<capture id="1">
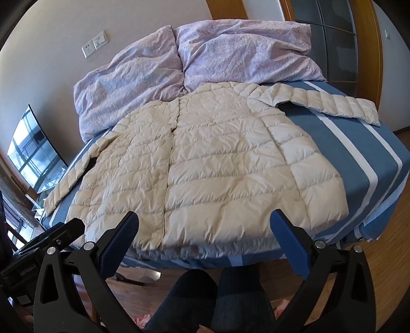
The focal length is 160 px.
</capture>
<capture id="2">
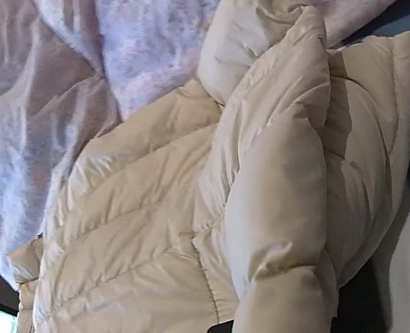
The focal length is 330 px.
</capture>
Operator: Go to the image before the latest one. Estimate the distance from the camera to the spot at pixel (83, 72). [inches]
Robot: I'd estimate 23.0 in.
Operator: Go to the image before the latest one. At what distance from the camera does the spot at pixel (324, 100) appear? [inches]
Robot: Close to 12.6 in.
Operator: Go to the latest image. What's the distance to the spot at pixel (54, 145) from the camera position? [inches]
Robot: Close to 17.0 in.
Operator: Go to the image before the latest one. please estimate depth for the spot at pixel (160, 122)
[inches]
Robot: 16.8 in or so.
